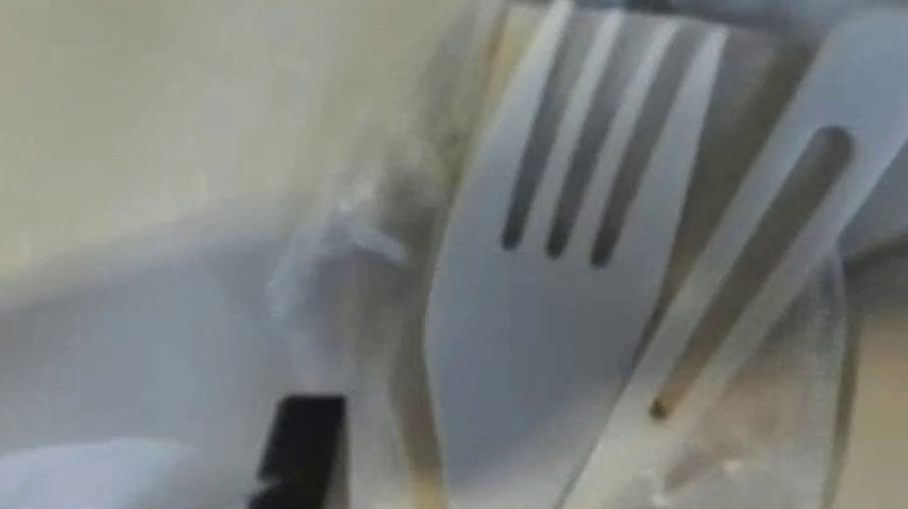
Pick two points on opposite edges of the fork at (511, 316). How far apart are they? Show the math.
Real size ≈ 2.6 cm
Edges: (430, 294), (634, 349)
Size in pixels = √((634 − 430)² + (349 − 294)²) = 211 px
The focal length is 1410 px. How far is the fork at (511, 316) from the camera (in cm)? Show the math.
Distance = focal length × real size / size in pixels = 1410 × 2.6 / 211 = 17.4 cm
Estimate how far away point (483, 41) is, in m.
0.160
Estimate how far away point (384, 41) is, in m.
0.160
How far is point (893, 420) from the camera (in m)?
0.173
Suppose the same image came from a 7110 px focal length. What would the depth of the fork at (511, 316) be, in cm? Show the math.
Distance = focal length × real size / size in pixels = 7110 × 2.6 / 211 = 87.6 cm
